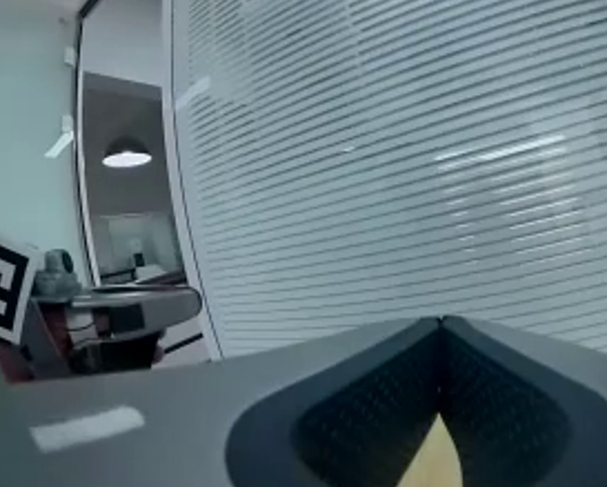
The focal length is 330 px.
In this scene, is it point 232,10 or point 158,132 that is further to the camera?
point 158,132

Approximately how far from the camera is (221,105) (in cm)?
88.6

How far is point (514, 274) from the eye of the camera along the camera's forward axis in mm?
510

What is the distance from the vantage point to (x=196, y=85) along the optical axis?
941 millimetres

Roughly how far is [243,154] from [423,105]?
0.475m

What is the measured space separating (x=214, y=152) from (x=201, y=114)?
12.5 cm

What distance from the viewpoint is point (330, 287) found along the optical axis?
2.494ft

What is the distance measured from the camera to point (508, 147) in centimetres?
47.1

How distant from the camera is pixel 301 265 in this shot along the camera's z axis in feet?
2.619

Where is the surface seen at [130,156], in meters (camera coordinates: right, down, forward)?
(-1.719, -0.748, 3.321)

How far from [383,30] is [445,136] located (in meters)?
0.262

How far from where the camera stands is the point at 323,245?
2.460ft

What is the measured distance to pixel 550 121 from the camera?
0.416 metres

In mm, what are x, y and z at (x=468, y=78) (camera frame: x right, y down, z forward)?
(274, -286, 488)

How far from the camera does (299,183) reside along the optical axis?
76.2cm

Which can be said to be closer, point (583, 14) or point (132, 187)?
point (583, 14)

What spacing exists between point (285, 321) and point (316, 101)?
519 millimetres

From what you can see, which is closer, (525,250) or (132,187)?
(525,250)

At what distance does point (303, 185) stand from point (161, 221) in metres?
3.450

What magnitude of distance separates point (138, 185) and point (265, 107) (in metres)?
3.273

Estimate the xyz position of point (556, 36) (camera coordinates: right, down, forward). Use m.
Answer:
(0.400, -0.338, 0.372)

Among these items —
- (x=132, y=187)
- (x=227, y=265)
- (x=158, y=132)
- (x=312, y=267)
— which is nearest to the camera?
(x=312, y=267)

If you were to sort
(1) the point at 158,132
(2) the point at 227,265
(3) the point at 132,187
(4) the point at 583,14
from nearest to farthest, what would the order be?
(4) the point at 583,14
(2) the point at 227,265
(1) the point at 158,132
(3) the point at 132,187
